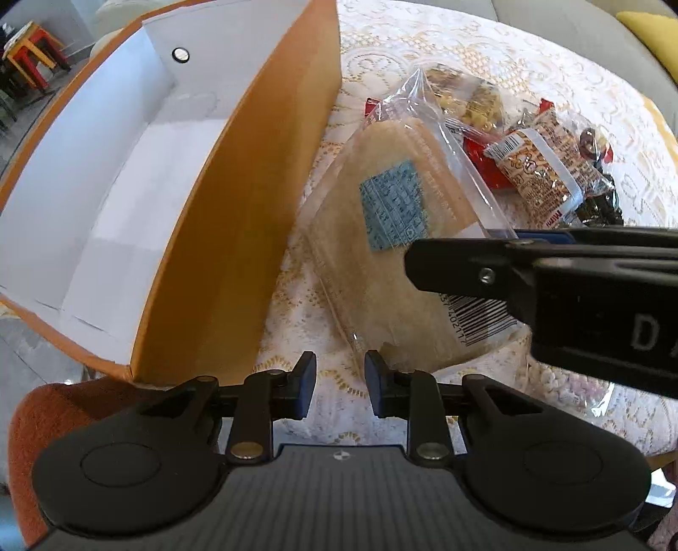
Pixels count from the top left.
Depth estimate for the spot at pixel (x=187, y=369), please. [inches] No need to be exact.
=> 4 inches
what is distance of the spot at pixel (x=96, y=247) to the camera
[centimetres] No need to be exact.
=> 23 centimetres
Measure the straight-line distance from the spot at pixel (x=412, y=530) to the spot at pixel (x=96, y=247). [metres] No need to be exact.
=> 0.31 metres
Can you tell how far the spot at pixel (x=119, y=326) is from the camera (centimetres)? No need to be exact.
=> 21 centimetres
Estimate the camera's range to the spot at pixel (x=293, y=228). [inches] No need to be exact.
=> 9 inches
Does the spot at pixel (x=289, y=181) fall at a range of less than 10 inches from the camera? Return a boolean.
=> true
